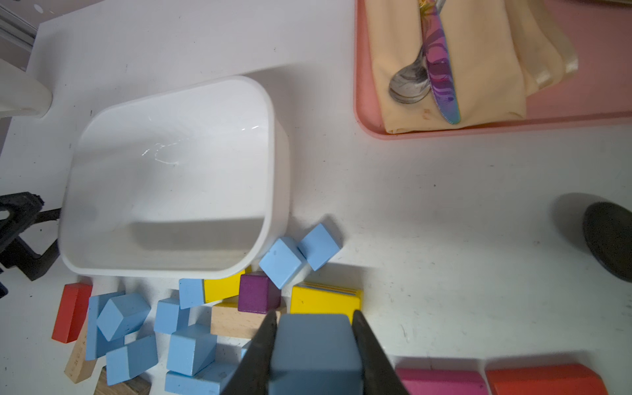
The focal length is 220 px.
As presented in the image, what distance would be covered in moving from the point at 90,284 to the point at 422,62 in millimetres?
468

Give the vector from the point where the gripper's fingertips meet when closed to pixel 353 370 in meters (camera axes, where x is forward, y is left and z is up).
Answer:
(-0.028, -0.011, 0.001)

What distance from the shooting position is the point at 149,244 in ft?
0.90

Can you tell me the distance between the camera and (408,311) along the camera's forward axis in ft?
0.61

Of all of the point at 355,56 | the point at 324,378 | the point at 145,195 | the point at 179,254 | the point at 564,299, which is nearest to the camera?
the point at 324,378

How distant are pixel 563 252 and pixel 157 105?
38.2 cm

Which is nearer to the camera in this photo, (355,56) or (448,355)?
(448,355)

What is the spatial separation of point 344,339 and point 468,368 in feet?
0.52

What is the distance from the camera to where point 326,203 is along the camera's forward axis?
0.22 metres

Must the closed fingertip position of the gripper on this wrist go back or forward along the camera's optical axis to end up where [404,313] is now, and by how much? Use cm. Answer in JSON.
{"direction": "forward", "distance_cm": 9.2}

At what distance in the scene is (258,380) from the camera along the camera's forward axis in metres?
0.06

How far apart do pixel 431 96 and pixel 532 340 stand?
193 millimetres

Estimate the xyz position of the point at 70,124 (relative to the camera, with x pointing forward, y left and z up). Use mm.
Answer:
(370, 408, 111)

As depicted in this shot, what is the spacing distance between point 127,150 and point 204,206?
123 mm

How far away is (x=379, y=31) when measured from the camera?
0.22 metres

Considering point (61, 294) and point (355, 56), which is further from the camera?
point (61, 294)

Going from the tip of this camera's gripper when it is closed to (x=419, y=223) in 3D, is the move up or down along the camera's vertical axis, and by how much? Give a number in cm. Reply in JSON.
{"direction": "up", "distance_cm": 2.8}

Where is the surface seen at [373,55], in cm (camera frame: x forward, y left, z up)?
(22.2, -6.0, 13.2)

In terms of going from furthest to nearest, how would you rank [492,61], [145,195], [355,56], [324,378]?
[145,195] → [355,56] → [492,61] → [324,378]

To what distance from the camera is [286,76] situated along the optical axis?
263 millimetres

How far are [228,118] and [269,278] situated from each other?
174mm

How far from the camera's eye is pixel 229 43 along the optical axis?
0.30 metres

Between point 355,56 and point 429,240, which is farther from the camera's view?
point 355,56

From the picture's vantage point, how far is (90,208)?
0.24m

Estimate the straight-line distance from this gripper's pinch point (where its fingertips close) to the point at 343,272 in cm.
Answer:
11.5

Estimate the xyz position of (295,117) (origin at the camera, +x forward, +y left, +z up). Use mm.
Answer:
(248, 21, 82)

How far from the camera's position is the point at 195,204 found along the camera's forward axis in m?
0.26
